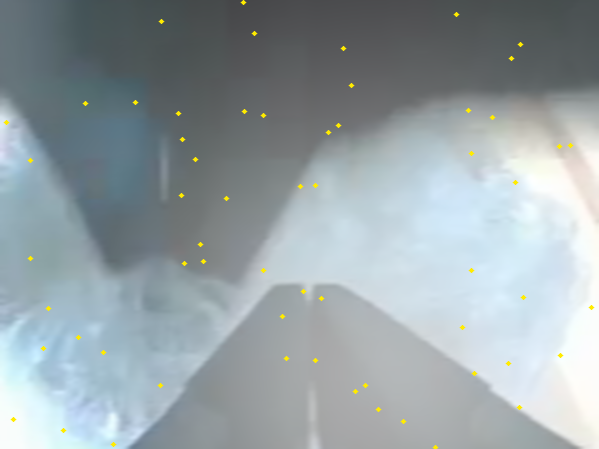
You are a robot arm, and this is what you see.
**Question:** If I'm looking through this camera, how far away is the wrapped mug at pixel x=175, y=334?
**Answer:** The wrapped mug at pixel x=175, y=334 sits about 12.6cm away.

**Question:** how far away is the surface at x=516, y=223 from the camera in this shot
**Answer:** Maybe 13.9cm.

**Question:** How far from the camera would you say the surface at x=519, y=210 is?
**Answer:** That's 14.0cm.

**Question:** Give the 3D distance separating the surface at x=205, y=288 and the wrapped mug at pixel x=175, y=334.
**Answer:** It comes to 0.8cm.

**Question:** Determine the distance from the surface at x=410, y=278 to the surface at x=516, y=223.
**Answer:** It comes to 2.1cm.

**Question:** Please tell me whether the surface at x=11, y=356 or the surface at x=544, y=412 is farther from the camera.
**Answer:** The surface at x=544, y=412 lies farther out.

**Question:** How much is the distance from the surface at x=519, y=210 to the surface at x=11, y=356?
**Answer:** Looks like 8.6cm.

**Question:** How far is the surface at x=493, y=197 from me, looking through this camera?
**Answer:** 14.0cm.

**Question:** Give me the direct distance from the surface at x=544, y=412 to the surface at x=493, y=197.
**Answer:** 10.8cm

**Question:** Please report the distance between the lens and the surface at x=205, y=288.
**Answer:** 12.8cm.

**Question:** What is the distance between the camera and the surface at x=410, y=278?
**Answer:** About 13.4cm.

